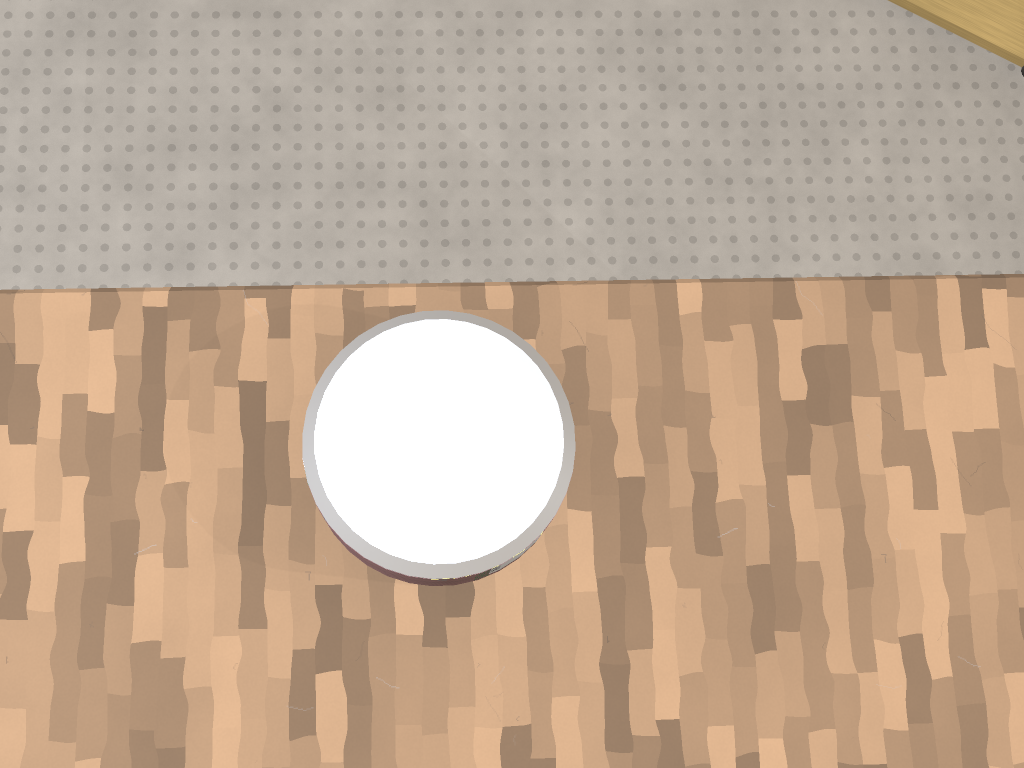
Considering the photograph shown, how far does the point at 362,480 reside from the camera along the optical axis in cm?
41.0

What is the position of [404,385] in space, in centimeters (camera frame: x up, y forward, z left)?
(0.0, 41.8, 3.3)

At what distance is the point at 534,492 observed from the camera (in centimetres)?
41.3

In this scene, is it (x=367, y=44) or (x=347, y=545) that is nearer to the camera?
(x=347, y=545)

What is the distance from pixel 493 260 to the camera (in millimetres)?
1330

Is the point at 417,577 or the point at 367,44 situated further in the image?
the point at 367,44

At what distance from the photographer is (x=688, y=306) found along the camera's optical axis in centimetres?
46.6

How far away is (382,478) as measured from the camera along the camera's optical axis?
41.1 cm

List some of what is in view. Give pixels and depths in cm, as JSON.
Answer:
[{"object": "can", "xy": [438, 447], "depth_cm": 41.4}]

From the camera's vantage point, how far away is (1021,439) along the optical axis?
1.519 ft

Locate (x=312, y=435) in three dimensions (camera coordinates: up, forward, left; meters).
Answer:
(-0.016, 0.413, 0.061)

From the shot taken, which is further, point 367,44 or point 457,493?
point 367,44

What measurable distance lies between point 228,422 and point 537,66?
1.001 m

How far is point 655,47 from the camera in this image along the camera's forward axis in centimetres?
139.4

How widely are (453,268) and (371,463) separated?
3.034ft

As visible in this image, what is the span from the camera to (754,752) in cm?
43.3

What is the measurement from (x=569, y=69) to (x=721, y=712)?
3.412ft

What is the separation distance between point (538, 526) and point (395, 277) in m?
0.928
